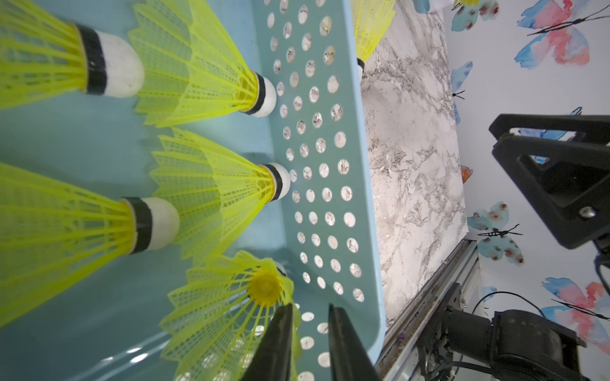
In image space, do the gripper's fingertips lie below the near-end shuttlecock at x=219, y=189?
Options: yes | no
yes
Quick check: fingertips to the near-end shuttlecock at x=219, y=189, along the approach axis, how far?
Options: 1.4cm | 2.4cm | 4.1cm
4.1cm
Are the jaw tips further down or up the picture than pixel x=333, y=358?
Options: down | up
up
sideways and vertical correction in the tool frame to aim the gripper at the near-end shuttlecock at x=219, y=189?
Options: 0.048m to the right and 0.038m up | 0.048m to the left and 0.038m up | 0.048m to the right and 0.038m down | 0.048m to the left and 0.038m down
0.048m to the left and 0.038m up
